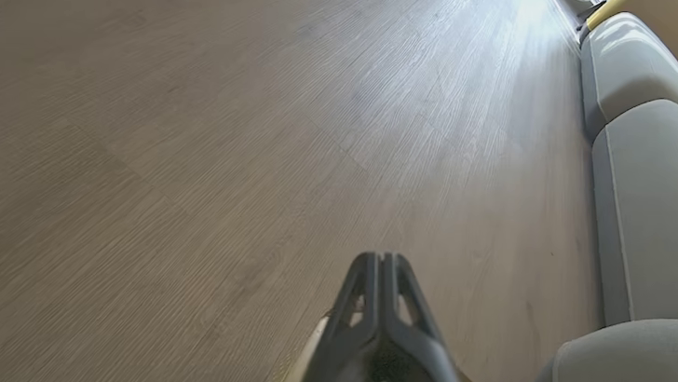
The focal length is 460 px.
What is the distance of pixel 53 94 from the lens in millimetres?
563

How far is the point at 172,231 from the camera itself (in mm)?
550

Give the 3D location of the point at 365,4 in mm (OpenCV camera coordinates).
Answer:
(69, -478, 1179)

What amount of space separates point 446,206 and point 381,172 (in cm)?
16.6

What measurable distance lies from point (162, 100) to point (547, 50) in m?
1.995

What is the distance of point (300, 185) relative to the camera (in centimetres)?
70.5

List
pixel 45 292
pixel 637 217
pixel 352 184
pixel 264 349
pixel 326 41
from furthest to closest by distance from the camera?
pixel 637 217
pixel 326 41
pixel 352 184
pixel 264 349
pixel 45 292

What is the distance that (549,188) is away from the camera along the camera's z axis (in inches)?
50.02

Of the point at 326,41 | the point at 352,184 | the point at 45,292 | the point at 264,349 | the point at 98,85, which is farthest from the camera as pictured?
the point at 326,41

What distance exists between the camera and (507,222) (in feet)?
3.343

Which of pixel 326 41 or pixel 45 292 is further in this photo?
pixel 326 41

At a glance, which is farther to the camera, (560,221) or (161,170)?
(560,221)

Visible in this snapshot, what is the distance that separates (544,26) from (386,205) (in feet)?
6.844

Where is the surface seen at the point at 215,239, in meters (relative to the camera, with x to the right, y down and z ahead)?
(-0.150, 0.061, 0.575)

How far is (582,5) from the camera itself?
10.464 ft

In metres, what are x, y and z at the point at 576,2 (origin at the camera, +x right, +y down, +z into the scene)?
(1.745, -1.401, 3.201)

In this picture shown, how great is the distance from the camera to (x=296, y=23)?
93.9cm

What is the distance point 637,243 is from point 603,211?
9.76 inches

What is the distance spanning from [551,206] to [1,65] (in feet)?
3.901

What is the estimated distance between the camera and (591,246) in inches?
48.43

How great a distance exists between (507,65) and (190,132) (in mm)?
1329

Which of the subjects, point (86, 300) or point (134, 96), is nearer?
point (86, 300)

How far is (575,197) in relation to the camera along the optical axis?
1345mm
